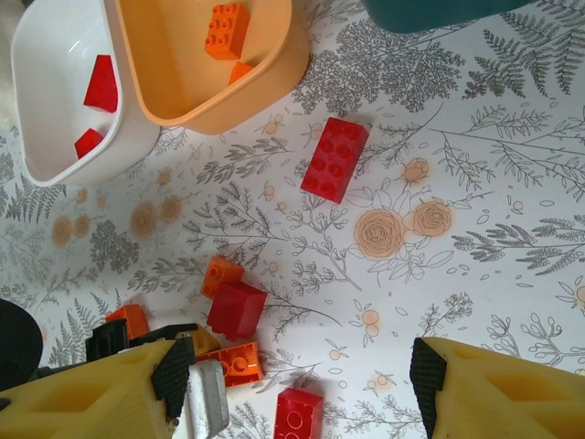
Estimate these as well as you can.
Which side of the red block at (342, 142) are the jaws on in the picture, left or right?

left

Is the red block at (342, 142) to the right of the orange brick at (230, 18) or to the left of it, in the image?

right

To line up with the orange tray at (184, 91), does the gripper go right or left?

left

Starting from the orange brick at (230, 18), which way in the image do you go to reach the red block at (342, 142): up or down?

down

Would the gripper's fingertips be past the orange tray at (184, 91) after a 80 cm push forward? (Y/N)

Y

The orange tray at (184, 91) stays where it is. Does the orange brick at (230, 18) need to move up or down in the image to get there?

down

